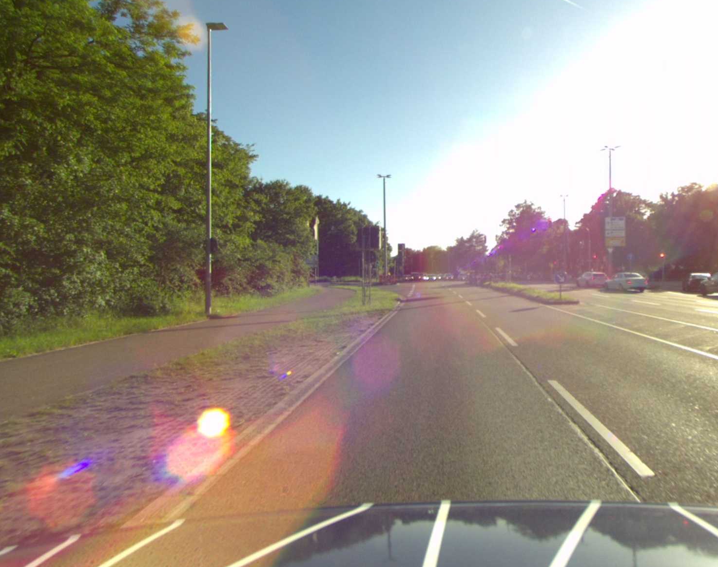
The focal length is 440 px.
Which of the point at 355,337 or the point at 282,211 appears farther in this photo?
the point at 282,211

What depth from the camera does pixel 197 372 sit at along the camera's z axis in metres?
8.78

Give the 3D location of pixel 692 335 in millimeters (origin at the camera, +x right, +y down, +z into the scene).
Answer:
(7791, 1221, 9025)

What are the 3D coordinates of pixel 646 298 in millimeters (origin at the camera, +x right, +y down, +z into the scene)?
(14976, 832, 20609)

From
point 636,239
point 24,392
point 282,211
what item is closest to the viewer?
point 24,392

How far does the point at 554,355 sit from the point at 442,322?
21.8 feet

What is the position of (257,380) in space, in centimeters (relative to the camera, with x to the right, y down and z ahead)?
(-159, 162, 797)

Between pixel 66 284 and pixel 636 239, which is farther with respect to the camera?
pixel 636 239

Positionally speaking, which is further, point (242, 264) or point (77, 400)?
point (242, 264)

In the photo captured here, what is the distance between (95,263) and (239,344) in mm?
4539

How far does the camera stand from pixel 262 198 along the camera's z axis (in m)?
27.9

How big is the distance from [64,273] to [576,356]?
453 inches

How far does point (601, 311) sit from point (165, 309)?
1535 cm

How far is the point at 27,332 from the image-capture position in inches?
453

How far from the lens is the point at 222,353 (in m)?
10.5

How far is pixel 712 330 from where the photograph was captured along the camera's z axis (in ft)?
31.4

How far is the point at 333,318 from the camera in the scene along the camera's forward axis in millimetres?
16642

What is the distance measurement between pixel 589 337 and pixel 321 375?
6.21 meters

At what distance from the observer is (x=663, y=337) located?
8946mm

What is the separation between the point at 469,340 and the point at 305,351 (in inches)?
150

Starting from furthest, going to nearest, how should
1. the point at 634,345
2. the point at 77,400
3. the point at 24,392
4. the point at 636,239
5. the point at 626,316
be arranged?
the point at 636,239 → the point at 626,316 → the point at 634,345 → the point at 24,392 → the point at 77,400

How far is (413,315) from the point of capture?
682 inches

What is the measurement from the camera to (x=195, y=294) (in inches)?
776
